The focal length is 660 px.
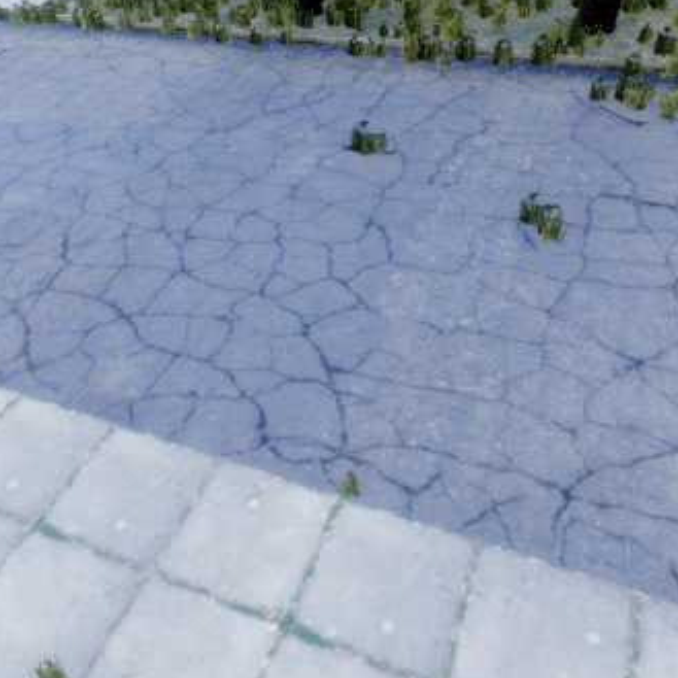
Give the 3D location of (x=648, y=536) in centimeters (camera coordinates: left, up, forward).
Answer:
(-207, -132, 459)

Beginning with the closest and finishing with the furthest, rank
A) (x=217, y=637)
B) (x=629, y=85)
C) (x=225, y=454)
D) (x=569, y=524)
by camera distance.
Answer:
1. (x=217, y=637)
2. (x=569, y=524)
3. (x=225, y=454)
4. (x=629, y=85)

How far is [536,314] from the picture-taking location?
6276 millimetres

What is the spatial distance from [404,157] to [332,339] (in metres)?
3.60

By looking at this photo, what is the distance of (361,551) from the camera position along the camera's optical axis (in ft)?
15.0

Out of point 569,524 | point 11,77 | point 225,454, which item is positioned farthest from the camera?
point 11,77

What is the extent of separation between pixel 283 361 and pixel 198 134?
4.95 meters

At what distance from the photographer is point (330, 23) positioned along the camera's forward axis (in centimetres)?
1273

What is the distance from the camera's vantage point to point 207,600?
4.34 m

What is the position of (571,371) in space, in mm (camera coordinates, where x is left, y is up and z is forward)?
(-1978, -263, 5721)

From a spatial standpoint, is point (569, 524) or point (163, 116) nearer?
point (569, 524)

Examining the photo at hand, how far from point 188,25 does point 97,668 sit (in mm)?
12227

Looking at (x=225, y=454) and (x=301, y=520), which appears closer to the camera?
(x=301, y=520)

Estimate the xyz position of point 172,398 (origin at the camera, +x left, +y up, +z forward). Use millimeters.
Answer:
(1439, -496, 5637)

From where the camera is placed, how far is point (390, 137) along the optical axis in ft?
29.8

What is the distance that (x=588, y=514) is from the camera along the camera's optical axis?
15.5 feet

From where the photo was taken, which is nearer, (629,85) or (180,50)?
(629,85)

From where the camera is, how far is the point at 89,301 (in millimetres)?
6642

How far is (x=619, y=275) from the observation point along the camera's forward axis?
262 inches

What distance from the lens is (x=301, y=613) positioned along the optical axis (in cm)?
427

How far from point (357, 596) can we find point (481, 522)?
102cm

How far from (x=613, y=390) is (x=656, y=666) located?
7.18ft

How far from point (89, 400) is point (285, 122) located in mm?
5590
